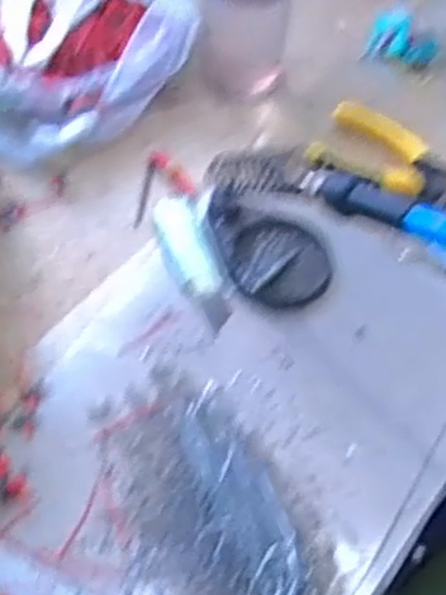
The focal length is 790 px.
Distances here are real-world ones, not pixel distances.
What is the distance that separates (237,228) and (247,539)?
206 millimetres

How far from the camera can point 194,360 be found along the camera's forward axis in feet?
1.56

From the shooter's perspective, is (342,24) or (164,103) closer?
(164,103)

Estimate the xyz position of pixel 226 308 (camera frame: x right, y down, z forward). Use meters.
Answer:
(0.002, 0.008, 0.496)

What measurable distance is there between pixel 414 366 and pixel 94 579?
0.22 meters

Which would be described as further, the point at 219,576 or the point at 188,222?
the point at 188,222

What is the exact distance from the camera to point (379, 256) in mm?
518

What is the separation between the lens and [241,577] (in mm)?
395

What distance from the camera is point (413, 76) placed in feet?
2.11

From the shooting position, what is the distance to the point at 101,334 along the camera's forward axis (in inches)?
19.02

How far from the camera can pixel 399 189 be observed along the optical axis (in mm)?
552

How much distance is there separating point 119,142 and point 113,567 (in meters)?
0.31

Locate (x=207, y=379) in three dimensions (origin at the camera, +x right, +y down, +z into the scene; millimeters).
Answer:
(-10, 49, 466)

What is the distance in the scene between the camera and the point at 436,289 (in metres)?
0.50

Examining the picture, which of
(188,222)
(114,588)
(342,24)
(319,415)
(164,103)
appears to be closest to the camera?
(114,588)

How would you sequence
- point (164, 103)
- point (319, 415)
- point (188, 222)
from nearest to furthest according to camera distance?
point (319, 415), point (188, 222), point (164, 103)

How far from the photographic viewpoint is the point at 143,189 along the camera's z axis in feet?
1.81

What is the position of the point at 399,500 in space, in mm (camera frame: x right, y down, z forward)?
(95, 110, 426)

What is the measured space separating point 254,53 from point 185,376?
27.0cm

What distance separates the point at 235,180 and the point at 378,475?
212mm

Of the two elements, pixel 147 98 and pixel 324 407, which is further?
pixel 147 98

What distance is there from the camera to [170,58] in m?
0.58

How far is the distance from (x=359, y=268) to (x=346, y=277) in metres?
0.01
